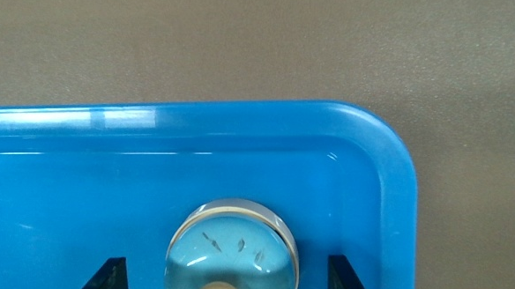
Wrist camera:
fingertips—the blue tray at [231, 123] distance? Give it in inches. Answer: Around 2.8 inches
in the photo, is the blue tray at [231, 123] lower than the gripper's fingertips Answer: No
